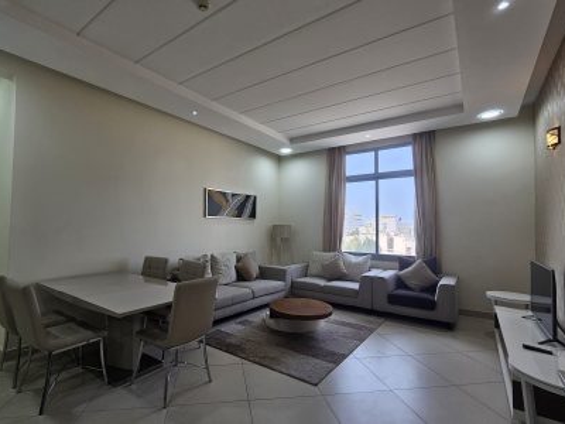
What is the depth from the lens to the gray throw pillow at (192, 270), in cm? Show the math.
Edge pixels: (178, 270), (206, 270)
Physical size across the line of sight ≈ 31.8 cm
Size in pixels = 206 - 178 = 28 px
Focal length ≈ 300 px
Distance = focal length * physical size / size in pixels = 300 * 31.8 / 28 = 340.7 cm
